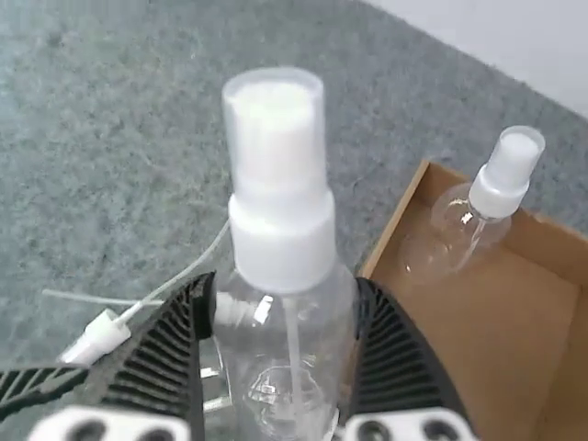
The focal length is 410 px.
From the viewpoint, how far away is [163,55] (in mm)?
505

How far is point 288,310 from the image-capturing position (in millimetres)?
111

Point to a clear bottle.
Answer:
(279, 210)

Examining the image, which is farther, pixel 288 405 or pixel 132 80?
pixel 132 80

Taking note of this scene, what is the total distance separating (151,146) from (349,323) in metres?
0.372

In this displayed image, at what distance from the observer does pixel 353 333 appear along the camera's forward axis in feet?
0.415

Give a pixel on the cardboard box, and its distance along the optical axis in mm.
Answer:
(477, 313), 385 mm

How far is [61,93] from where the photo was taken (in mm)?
454

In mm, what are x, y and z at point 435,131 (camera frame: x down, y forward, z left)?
(-105, 486, -155)

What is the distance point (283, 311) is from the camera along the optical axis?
4.39 inches

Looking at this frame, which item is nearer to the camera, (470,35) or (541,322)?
(541,322)

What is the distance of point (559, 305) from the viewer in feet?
1.293

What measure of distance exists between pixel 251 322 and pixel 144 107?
41.4cm

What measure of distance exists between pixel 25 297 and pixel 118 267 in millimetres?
78

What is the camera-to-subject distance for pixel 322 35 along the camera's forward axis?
0.542 m

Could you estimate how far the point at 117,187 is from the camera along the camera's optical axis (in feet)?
1.327

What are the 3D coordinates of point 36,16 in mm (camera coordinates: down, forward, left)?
(-247, 495, 320)

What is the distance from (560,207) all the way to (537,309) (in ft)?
0.473

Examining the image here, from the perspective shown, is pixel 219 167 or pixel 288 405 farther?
pixel 219 167
